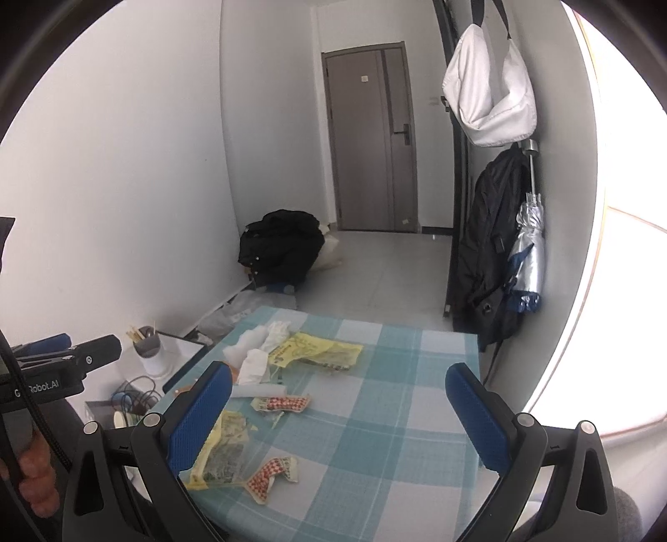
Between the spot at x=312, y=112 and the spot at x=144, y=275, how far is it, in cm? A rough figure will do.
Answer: 206 cm.
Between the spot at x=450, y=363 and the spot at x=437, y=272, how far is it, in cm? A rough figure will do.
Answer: 136 cm.
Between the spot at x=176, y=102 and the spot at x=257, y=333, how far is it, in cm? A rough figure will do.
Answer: 116 cm.
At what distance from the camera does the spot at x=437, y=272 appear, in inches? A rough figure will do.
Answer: 63 in.
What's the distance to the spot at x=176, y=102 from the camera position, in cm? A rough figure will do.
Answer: 75 cm.
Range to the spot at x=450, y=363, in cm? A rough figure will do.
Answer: 35 cm.
